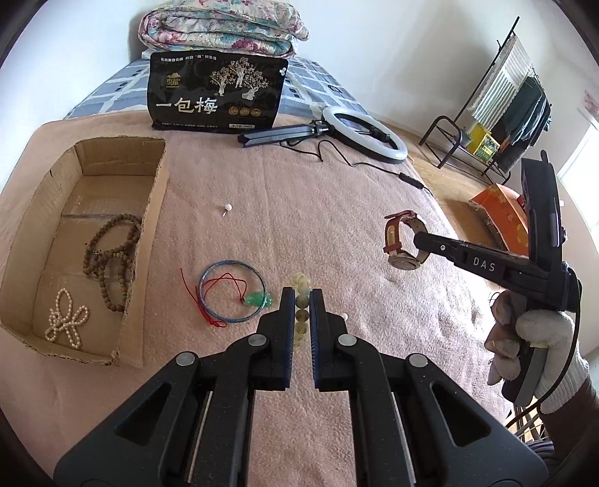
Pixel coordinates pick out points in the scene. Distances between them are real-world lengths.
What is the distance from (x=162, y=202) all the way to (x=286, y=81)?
0.711m

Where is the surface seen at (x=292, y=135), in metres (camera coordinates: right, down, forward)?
(-0.015, -0.191, 0.410)

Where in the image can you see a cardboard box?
(157, 209)

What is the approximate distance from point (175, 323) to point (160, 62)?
38.1 centimetres

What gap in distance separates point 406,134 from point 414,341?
78.70 inches

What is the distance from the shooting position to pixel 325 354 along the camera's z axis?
2.98 inches

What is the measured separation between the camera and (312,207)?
1.095 ft

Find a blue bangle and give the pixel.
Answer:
(232,292)

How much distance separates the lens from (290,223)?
11.88 inches

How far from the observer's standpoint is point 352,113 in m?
0.622

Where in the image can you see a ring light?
(365, 132)

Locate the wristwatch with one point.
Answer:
(401,243)

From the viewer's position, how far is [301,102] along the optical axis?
613 mm

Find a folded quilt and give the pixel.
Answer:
(224,25)

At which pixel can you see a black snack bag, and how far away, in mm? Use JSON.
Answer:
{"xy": [216, 97], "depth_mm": 320}

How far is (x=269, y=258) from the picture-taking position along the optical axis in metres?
0.262

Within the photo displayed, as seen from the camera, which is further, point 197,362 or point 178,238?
point 178,238

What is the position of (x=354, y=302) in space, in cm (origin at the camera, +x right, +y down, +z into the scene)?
(6.4, 7.8, 26.0)

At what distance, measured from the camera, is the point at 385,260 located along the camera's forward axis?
0.319 metres

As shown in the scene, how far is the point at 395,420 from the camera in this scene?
4.2 centimetres

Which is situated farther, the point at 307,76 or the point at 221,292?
the point at 307,76

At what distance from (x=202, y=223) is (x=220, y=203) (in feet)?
0.128

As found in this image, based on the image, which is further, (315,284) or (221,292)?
(315,284)
